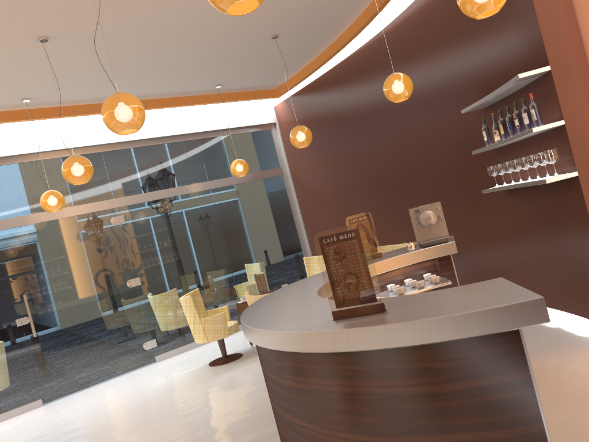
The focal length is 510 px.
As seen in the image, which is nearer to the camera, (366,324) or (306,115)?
(366,324)

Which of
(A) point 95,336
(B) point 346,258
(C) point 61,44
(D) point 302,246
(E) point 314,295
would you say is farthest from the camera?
(D) point 302,246

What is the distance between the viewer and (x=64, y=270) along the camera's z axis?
293 inches

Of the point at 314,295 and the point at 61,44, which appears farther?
the point at 61,44

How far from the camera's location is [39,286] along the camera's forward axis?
23.7 ft

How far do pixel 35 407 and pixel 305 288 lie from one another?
5.31 m

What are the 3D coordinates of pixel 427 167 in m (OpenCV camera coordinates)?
(1.75, -0.71, 6.72)

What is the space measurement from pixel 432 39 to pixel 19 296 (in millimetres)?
6395

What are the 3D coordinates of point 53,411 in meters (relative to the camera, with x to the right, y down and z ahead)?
(-3.11, 2.46, 6.58)

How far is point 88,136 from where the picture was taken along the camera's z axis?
7800 millimetres

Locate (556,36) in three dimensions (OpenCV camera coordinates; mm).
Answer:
(2073, -1459, 4036)

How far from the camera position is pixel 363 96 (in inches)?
300

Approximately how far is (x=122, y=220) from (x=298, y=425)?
20.0 feet

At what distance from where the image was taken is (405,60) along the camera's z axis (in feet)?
21.7

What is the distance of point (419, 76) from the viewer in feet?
21.1

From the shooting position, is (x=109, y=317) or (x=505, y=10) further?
(x=109, y=317)

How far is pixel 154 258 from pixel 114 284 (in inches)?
29.2

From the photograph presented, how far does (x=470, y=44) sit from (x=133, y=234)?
18.2 feet

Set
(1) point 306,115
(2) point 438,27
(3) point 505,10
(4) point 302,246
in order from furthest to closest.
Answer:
(4) point 302,246 → (1) point 306,115 → (2) point 438,27 → (3) point 505,10

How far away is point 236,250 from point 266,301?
546cm

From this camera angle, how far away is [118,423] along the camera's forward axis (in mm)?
5367

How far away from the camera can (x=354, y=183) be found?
8.26 meters

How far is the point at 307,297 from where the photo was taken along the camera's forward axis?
3.27 m
